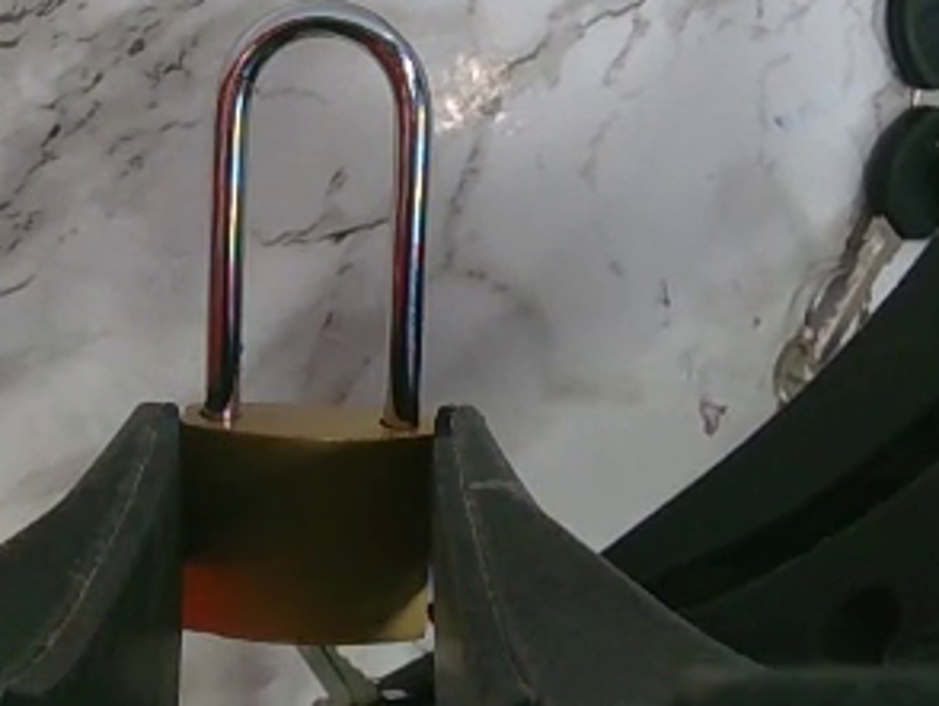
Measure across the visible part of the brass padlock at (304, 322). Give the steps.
Physical size ≈ 2.4 cm
Opposite edges: (209, 322), (423, 322)
Size in pixels = 423 - 209 = 214 px
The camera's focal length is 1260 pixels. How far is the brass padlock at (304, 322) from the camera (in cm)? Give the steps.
Distance = focal length × physical size / size in pixels = 1260 × 2.4 / 214 = 14.1 cm
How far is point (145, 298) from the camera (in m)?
0.215
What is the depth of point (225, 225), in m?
0.141
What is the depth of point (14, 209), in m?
0.203
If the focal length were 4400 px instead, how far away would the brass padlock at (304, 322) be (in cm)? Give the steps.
Distance = focal length × physical size / size in pixels = 4400 × 2.4 / 214 = 49.3 cm
